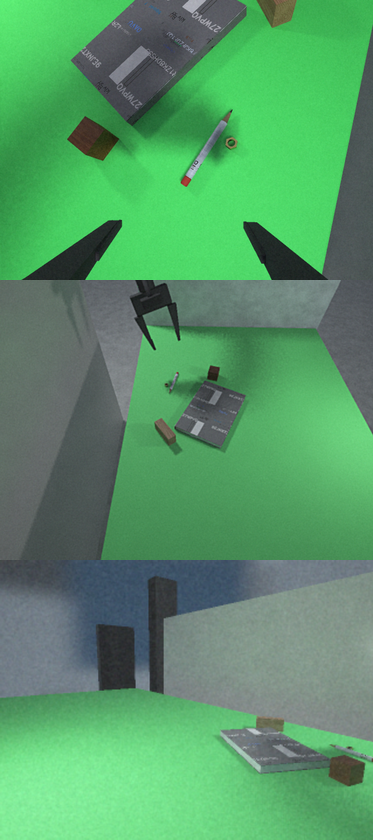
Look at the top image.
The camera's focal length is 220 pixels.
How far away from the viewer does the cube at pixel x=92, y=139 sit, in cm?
26.8 cm.
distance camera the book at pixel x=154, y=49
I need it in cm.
31.3 cm.
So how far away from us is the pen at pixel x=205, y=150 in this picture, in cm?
26.1 cm.
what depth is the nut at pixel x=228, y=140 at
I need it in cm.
26.2 cm.
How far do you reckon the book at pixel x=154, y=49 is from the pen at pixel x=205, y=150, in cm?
16.7 cm.
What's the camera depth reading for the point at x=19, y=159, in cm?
33.2 cm.
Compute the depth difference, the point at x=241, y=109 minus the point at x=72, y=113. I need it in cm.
-5.9 cm.
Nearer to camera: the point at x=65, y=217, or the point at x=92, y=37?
The point at x=65, y=217.
